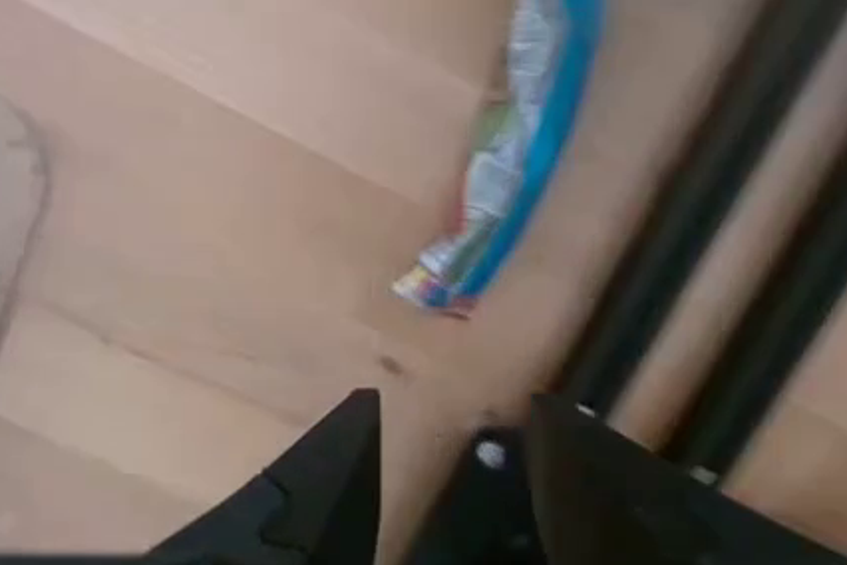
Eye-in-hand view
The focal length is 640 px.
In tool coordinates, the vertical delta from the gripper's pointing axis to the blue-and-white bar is 3.2 centimeters up.
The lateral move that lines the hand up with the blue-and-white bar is 2.7 centimeters right.
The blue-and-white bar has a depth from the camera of 22.3 centimeters.
